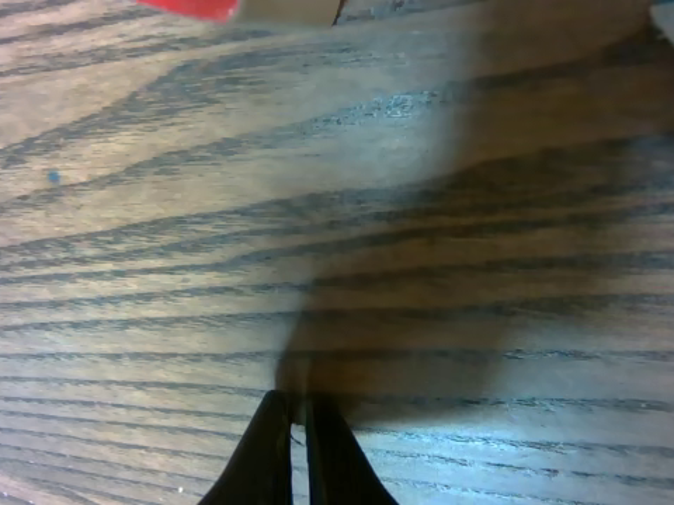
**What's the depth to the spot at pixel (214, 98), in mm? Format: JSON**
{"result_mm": 75}

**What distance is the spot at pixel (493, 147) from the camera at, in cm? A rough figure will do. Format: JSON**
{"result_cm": 7}

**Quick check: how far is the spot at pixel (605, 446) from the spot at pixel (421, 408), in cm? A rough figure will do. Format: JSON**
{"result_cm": 3}

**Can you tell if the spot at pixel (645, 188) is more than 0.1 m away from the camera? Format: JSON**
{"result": false}

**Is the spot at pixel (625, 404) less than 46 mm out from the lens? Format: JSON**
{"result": false}

